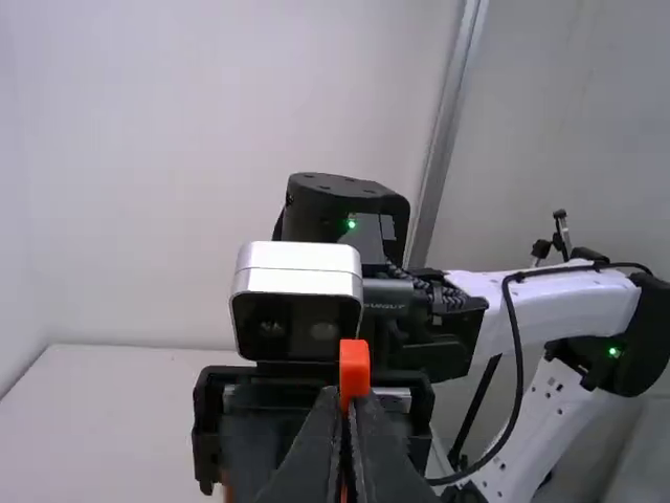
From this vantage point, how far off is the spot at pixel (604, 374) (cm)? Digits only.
39
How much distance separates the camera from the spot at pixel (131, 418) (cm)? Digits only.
74
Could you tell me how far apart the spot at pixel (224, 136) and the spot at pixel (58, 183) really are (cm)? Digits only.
33
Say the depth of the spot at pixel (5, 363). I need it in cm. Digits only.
76
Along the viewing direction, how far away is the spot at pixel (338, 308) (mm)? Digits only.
135
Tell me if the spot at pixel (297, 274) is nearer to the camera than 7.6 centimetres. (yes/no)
no
